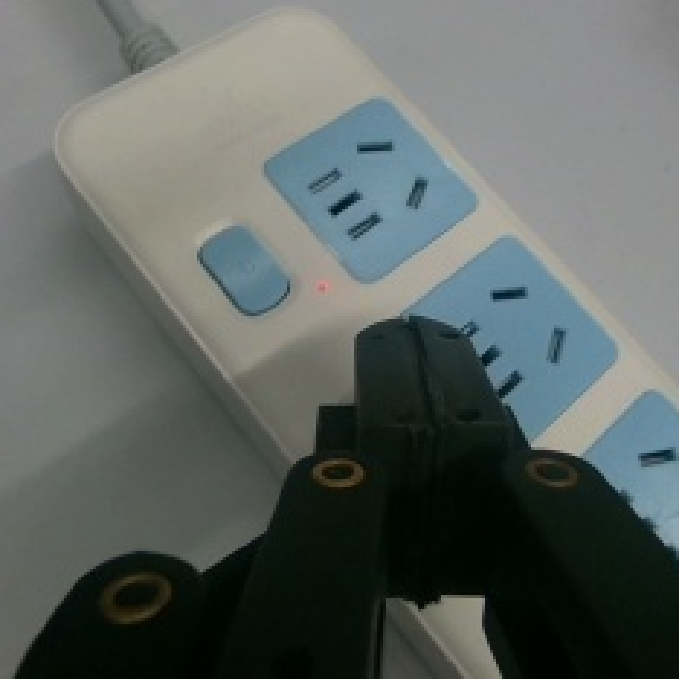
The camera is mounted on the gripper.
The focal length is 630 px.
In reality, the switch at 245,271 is 0.012 m wide.
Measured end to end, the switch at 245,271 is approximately 0.018 m.
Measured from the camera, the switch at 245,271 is 0.121 m away.
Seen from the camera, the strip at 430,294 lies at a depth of 0.125 m.
